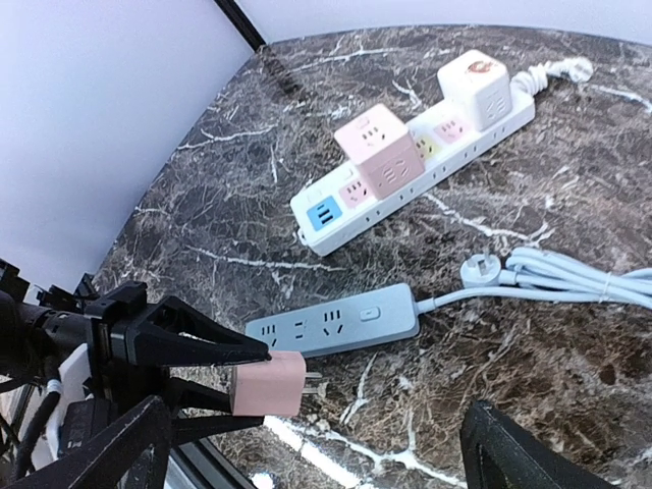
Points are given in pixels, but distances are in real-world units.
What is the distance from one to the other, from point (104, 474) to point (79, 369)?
123 mm

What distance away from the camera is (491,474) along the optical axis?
0.250ft

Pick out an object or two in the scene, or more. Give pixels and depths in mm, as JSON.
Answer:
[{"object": "white power strip", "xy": [409, 187], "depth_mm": 344}, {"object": "pink plug", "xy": [270, 386], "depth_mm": 194}, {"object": "grey power strip", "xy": [333, 323], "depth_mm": 309}]

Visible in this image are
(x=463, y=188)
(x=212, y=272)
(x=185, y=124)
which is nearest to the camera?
(x=463, y=188)

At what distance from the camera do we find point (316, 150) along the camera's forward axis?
475 millimetres

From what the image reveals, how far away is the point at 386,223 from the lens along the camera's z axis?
365 mm

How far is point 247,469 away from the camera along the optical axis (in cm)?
30.1

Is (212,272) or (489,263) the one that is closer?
(489,263)

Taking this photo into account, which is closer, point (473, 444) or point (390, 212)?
point (473, 444)

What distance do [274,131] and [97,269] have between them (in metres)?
0.51

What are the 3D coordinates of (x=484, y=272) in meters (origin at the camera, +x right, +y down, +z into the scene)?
(0.138, 0.022, 0.265)

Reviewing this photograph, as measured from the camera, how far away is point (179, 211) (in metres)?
0.58

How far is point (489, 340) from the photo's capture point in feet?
0.85

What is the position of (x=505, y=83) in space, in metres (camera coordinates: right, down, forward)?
(0.184, -0.158, 0.280)

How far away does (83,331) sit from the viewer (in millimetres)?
178

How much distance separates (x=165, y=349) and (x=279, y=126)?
1.499 ft

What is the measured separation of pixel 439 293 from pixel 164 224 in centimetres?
48.4

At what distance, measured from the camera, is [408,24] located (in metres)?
0.56
